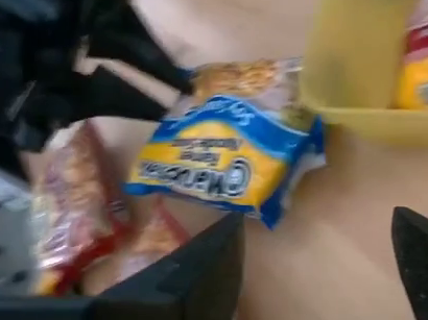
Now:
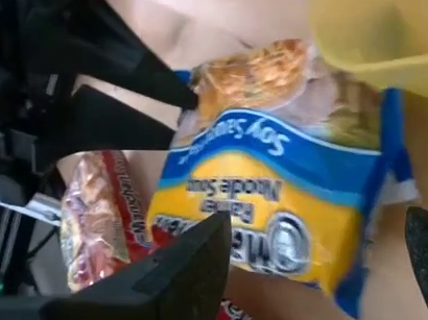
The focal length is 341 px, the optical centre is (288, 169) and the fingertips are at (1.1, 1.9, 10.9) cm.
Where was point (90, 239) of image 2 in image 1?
[70, 213]
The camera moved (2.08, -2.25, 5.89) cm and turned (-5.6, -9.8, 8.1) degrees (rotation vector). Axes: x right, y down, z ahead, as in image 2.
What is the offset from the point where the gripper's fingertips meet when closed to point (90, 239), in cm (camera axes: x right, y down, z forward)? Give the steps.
In image 1: (70, 213)
Lens distortion: small
Without the rotation = (70, 213) rotated by (5.6, 9.8, -8.1) degrees = (152, 201)
Shift in x = 152 - 90 = 62 px
Pixels from centre = 152 - 288 = -136 px
Depth = (focal length * move right - pixels from centre * move ahead) / shift = (341 * 2.08 - (-136) * 5.89) / 62 = (709.28 - (-801.04)) / 62 = 1510.32 / 62 = 24.4 cm
Right of the camera: about -14.4 cm
Down from the camera: about 5.1 cm
From the fingertips = (right, down, depth) - fingertips = (-14.4, 5.1, 24.4) - (1.1, 1.9, 10.9) = (-15.5, 3.2, 13.5) cm
If I closed now, would that point be between the fingertips? no
